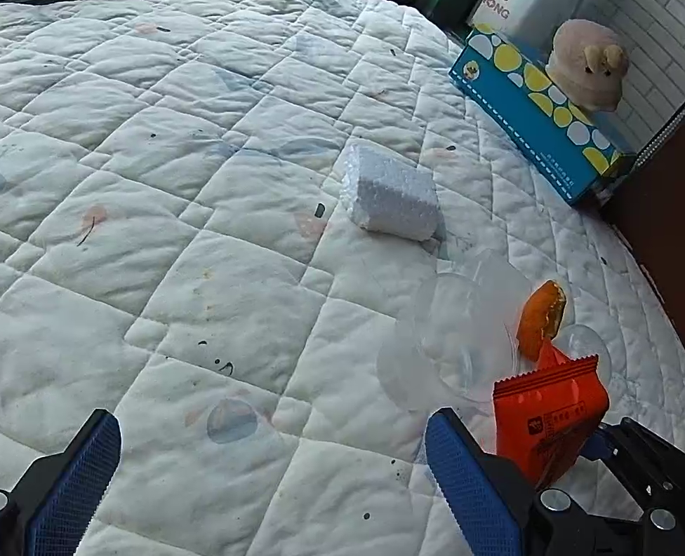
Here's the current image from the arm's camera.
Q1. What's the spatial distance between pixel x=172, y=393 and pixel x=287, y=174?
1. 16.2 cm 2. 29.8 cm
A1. 1. 16.2 cm

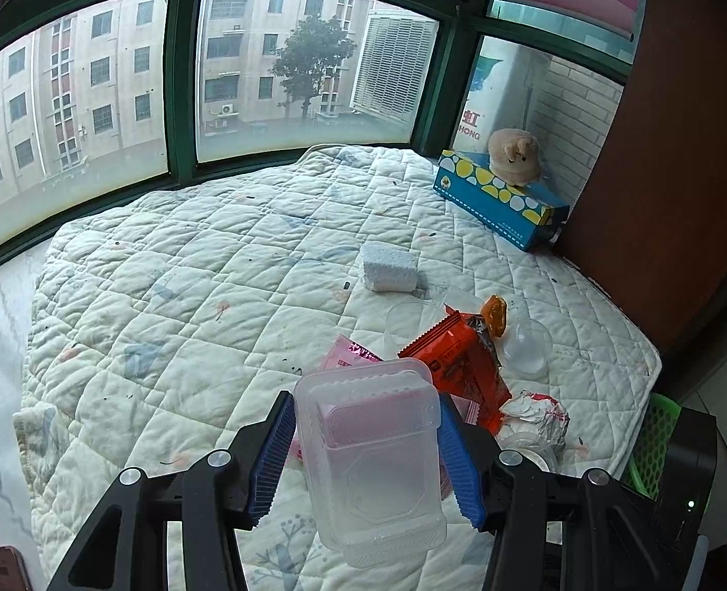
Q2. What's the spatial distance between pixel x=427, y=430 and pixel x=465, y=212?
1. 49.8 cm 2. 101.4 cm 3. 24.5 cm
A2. 1. 49.8 cm

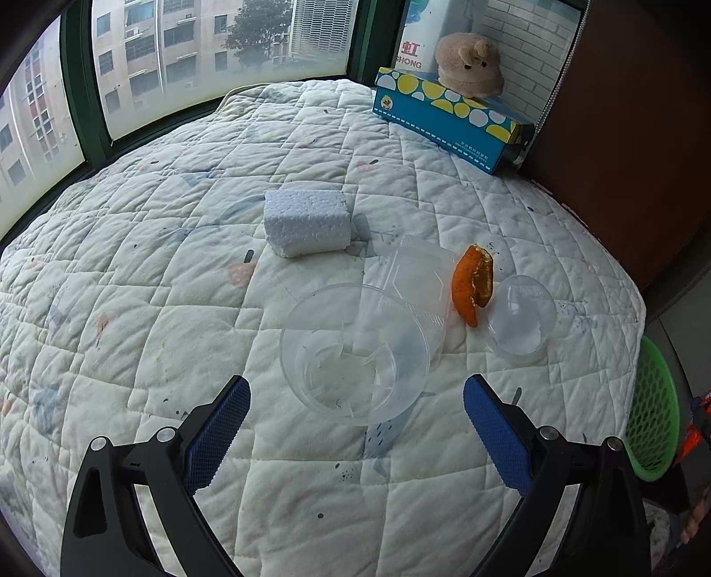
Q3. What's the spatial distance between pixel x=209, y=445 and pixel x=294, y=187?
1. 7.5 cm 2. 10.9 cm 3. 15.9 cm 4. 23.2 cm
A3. 4. 23.2 cm

